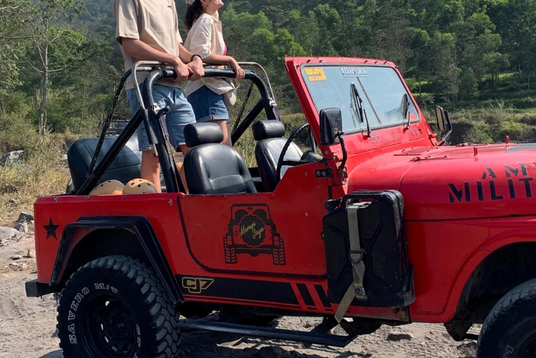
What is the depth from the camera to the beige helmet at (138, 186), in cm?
388.3
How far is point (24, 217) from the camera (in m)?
8.555
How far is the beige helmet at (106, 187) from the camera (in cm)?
408.6
